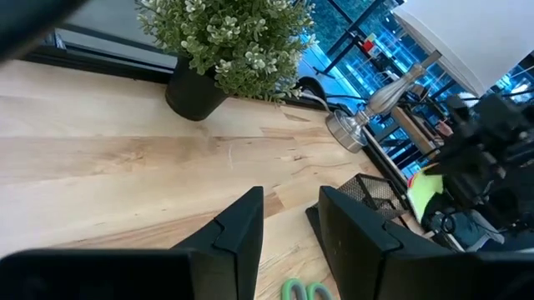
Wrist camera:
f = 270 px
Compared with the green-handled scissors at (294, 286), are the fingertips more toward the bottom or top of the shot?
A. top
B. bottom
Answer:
A. top
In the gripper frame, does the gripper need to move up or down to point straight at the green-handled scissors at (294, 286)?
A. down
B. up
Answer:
A. down
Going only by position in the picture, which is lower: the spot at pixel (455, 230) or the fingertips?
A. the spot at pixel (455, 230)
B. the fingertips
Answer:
A. the spot at pixel (455, 230)
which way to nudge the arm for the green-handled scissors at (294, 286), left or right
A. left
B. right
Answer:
B. right
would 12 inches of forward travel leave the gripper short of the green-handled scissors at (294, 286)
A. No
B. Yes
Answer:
A. No
